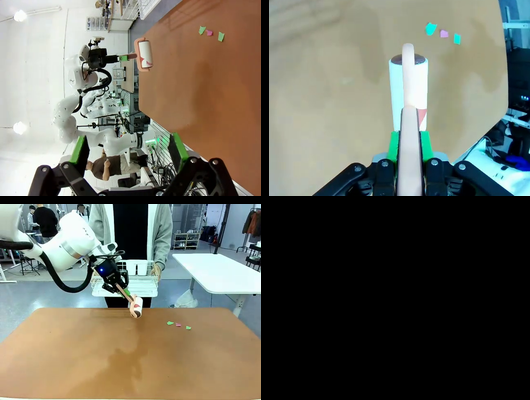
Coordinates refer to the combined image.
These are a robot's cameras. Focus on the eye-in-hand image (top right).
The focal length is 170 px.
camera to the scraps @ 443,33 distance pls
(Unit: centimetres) It's about 40 cm away.
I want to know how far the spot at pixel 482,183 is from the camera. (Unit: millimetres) 81 mm.
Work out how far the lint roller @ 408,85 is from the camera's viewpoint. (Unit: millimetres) 143 mm.
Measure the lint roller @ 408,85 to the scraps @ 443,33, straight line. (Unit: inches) Looks like 12 in.
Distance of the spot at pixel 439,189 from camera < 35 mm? No.
